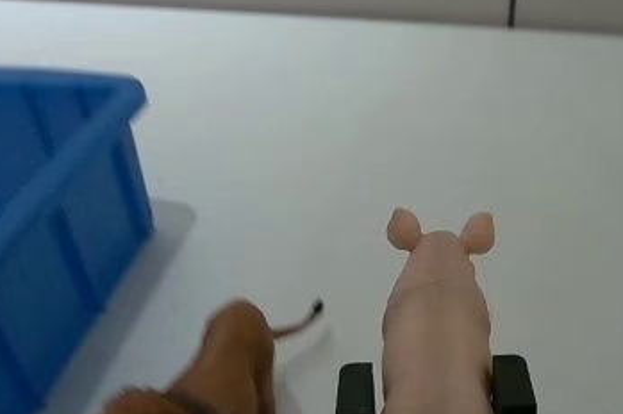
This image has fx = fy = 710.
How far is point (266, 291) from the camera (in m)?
0.30
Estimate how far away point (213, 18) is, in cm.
52.0
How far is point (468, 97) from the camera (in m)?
0.43
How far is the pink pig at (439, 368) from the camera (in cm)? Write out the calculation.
Physical size ≈ 2.5 cm
Edge pixels: (382, 368), (490, 368)
Size in the image = 490 - 382 = 108 px
Depth = focal length · physical size / size in the image = 710 · 2.5 / 108 = 16.4 cm
